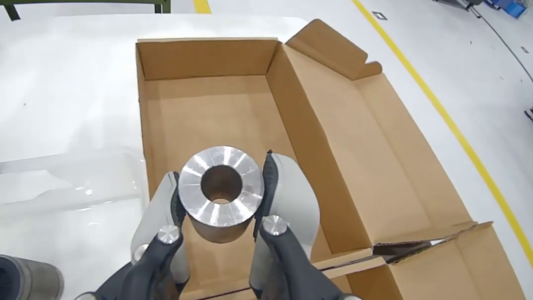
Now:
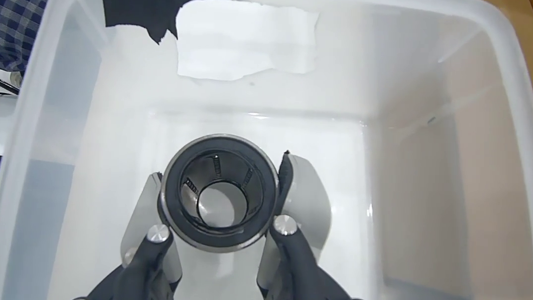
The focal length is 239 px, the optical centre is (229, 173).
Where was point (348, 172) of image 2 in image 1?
[134, 232]
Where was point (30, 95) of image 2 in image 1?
out of view
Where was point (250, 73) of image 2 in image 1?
[37, 194]
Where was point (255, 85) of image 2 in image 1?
[48, 197]
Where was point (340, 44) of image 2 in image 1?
[73, 174]
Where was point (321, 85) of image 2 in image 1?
[90, 188]
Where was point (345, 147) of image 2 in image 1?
[130, 216]
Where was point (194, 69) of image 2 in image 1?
[0, 200]
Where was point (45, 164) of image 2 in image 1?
out of view
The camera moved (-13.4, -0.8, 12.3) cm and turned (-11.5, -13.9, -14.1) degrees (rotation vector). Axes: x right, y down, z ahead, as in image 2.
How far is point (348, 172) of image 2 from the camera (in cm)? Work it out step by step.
Same point in image 1: (134, 232)
Lens distortion: small
With the camera's turn undone = (134, 232) rotated by (11.5, 13.9, 14.1) degrees = (192, 165)
Parallax in x = 192 - 348 = -156 px
Pixels from centre = 192 - 229 = -37 px
Depth = (focal length · move right - pixels from centre · move ahead) / parallax = (239 · (-13.4) - (-37) · 12.3) / (-156) = (-3202.6 - (-455.1)) / (-156) = -2747.5 / (-156) = 17.6 cm
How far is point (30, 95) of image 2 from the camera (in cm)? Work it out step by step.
Same point in image 1: out of view, so can't triangulate
Estimated depth ≈ 8.0 cm
